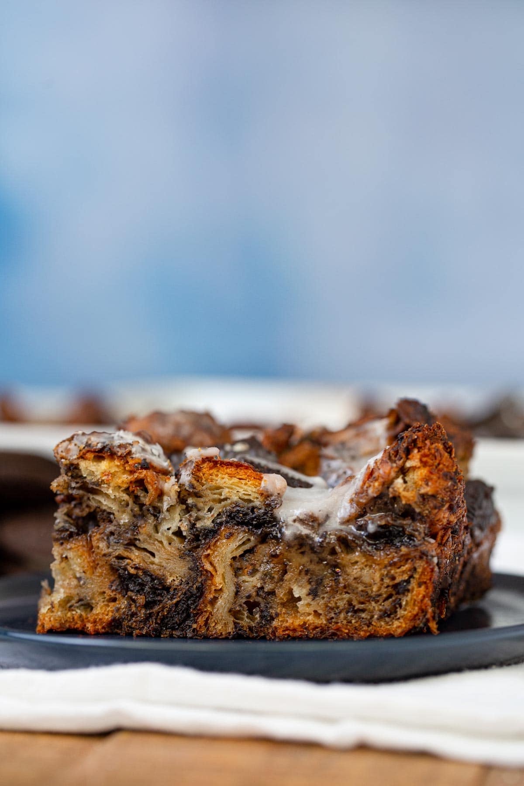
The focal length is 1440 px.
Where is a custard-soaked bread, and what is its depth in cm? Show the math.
Position in the image: (264, 538)
Edge pixels: (53, 548), (496, 529)
Size in pixels = sqrt((496 - 53)**2 + (548 - 529)**2) = 443 px
Real size ~ 9.5 cm
Distance from the camera = focal length * real size / size in pixels = 1440 * 9.5 / 443 = 30.9 cm
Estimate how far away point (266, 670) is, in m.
0.28
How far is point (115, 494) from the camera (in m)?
0.31
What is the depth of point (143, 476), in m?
0.31
